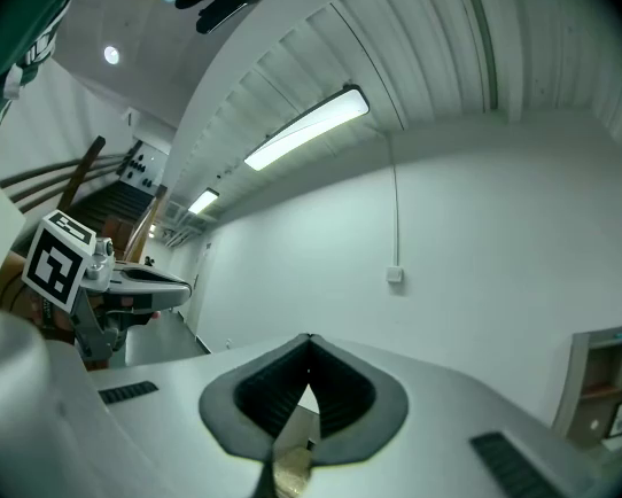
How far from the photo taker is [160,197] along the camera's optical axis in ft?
7.28

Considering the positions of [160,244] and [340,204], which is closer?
[340,204]

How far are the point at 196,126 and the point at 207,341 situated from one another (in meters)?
2.73

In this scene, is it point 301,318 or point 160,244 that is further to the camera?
point 160,244

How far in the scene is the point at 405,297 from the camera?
2.859ft

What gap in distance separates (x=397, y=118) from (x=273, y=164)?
4.650 feet

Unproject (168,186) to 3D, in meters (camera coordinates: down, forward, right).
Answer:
(-1.032, 2.268, -2.315)

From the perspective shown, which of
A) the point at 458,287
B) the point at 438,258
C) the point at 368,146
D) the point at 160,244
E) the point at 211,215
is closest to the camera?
the point at 458,287

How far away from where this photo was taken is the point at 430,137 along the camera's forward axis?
3.416 ft

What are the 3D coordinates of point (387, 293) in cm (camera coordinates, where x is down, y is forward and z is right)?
(25.5, 94.6, 44.4)

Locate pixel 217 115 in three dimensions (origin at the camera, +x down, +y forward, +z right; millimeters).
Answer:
(-1300, 1322, -896)

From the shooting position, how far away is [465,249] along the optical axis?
2.433ft

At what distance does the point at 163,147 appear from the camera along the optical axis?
4440 millimetres

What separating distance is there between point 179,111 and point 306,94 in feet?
17.22

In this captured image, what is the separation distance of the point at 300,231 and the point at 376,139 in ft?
3.63

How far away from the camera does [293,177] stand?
6.652 feet

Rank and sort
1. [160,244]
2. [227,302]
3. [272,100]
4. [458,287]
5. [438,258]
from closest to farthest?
[458,287], [438,258], [272,100], [227,302], [160,244]

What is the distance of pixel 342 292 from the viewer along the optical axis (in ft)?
3.71

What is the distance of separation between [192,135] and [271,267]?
155.4 centimetres

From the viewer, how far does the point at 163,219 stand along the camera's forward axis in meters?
3.81

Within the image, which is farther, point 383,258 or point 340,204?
point 340,204

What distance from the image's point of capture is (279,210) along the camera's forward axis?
6.451 feet

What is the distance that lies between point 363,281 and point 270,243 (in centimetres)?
113.5
